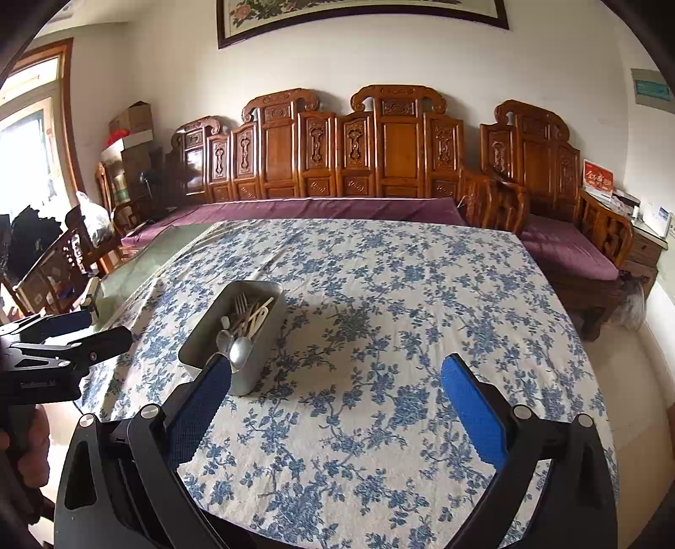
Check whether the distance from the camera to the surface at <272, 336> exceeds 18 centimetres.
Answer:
yes
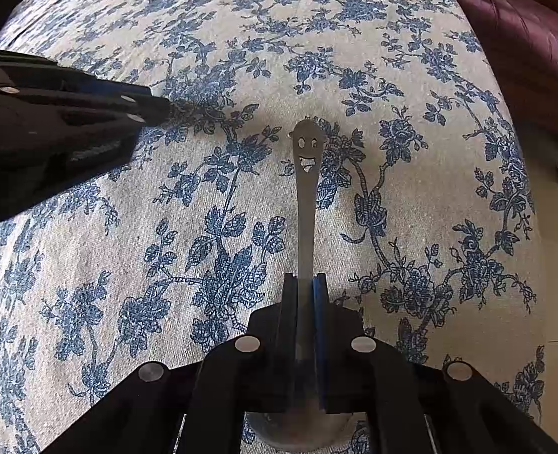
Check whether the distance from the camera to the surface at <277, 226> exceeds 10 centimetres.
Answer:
yes
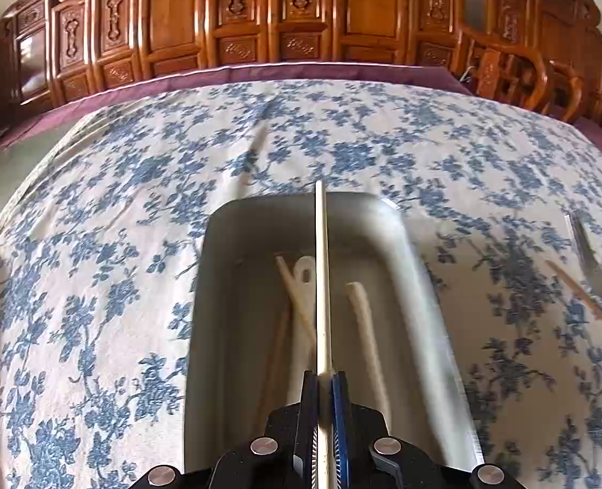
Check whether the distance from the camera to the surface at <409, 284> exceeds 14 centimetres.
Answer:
yes
